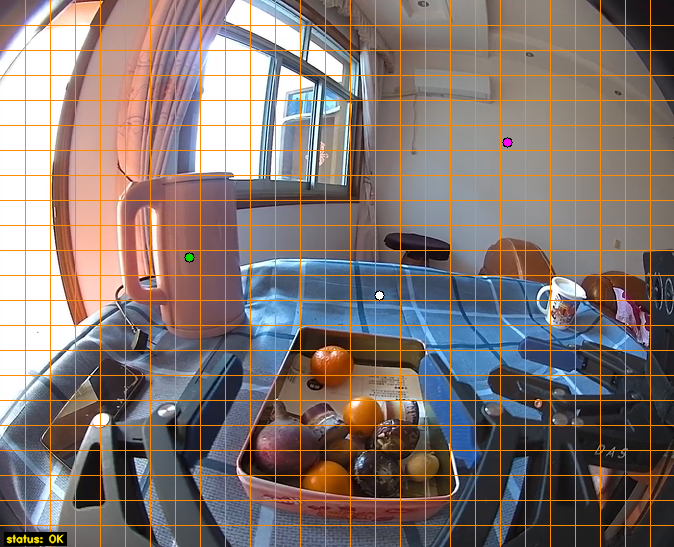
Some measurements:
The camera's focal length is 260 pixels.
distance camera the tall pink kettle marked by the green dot 30.4 centimetres
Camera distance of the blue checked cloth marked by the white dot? 46.8 centimetres
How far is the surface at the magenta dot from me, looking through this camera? 175.5 centimetres
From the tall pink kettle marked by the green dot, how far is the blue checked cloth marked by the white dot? 32.6 centimetres
